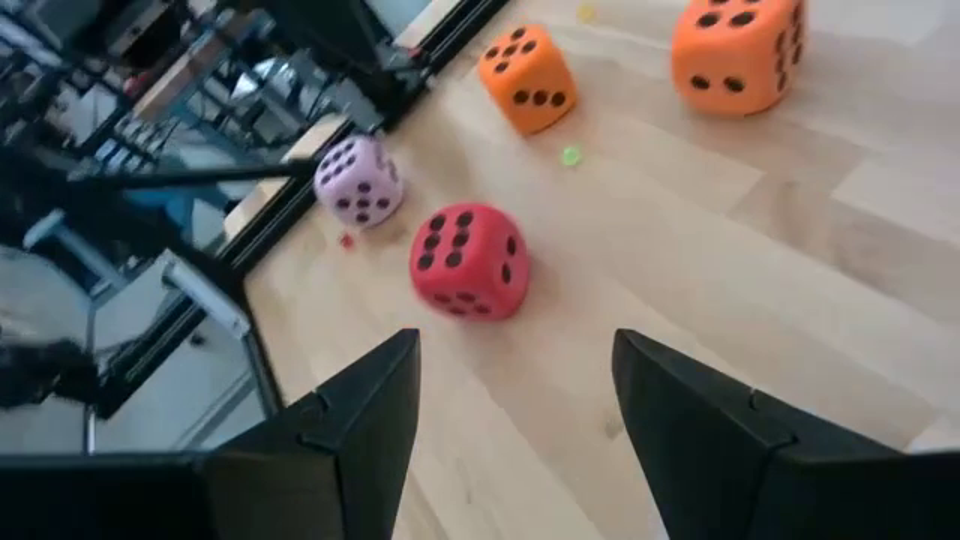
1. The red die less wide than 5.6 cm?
nope
